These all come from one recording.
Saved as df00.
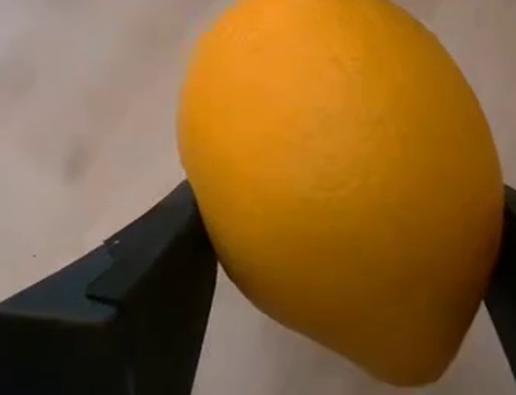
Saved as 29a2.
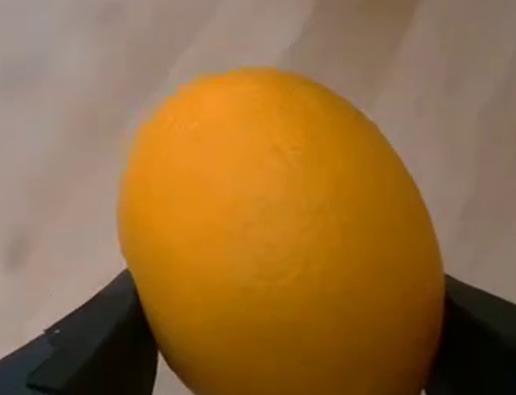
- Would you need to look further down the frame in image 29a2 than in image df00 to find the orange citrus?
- Yes
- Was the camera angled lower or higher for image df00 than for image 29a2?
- Lower
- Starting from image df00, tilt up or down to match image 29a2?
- Up
